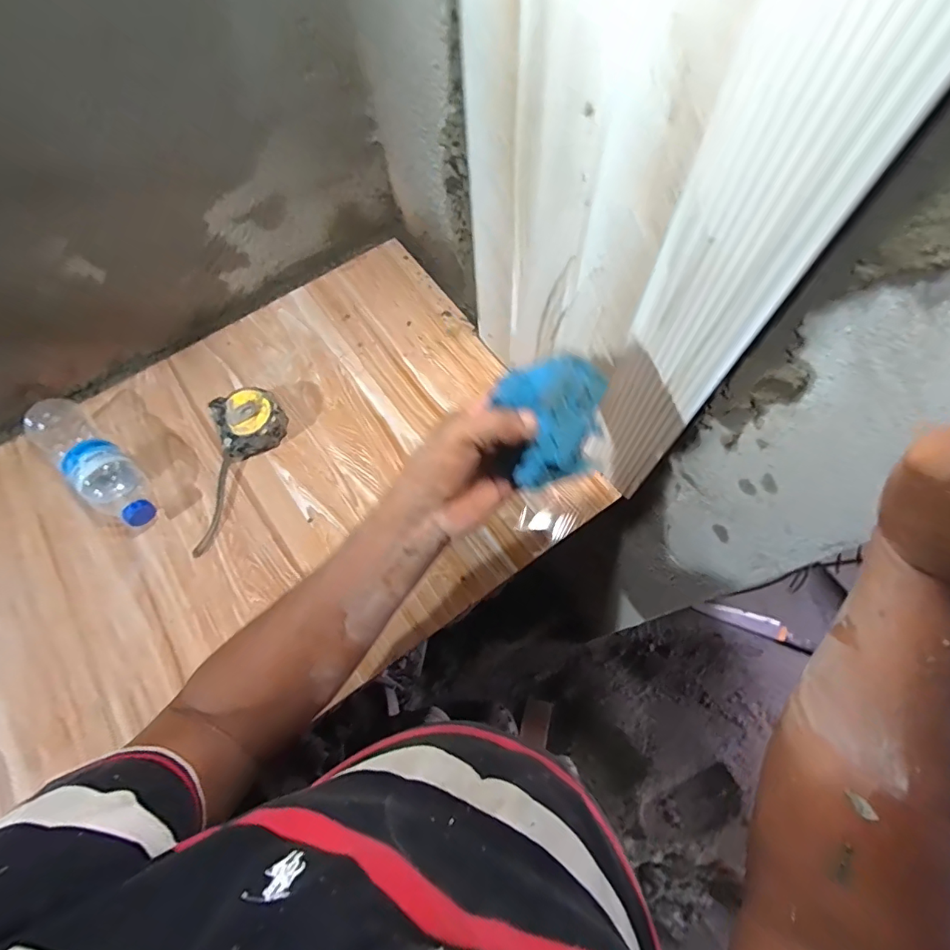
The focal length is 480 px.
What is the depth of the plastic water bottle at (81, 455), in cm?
58.9
